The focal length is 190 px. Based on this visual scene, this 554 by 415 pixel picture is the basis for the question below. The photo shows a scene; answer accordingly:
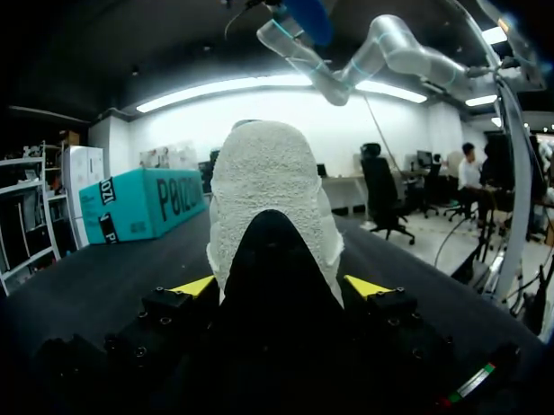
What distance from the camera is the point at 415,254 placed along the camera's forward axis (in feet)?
4.830

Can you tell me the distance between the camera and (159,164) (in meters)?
3.003

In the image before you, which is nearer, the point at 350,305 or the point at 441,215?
the point at 350,305

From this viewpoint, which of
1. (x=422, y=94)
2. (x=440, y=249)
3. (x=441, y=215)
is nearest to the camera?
(x=440, y=249)

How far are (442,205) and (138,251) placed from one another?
4493 millimetres

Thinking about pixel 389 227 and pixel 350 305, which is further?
pixel 389 227

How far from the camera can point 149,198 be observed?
34.8 cm

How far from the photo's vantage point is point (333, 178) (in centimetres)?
261.7

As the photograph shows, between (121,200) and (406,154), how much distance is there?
14.815ft

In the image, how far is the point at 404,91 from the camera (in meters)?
2.678

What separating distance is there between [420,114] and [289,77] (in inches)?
130.78

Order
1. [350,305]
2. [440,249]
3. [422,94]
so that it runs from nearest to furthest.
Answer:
[350,305]
[440,249]
[422,94]

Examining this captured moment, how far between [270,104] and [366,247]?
3.373 meters

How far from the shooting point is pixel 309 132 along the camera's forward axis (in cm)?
312.0

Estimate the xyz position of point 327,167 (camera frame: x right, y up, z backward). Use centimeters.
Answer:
(89.1, 70.7, -321.6)

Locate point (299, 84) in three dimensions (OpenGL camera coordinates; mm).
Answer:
(401, 2220, -2903)

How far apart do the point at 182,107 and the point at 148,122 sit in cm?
79.5

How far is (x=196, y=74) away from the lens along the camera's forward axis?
2.453 m

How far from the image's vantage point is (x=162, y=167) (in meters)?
3.002

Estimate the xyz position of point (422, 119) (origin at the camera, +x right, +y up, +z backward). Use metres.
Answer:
(3.488, 2.175, -3.221)

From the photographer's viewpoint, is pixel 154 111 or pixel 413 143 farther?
pixel 413 143

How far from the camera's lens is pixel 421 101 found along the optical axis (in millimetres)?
2937
